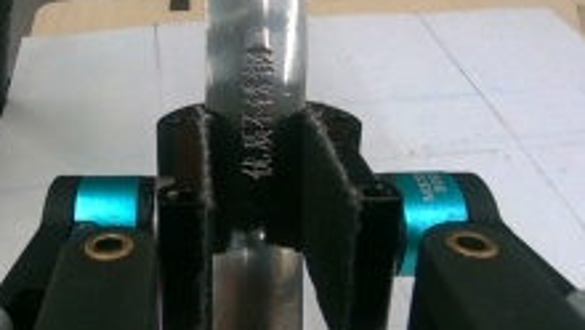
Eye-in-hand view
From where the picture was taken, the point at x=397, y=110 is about 459 mm away.
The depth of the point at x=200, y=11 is 575 mm.
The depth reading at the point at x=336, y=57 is 506 mm.
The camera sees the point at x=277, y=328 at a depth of 110 mm.
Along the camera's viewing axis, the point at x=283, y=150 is 107 mm out.
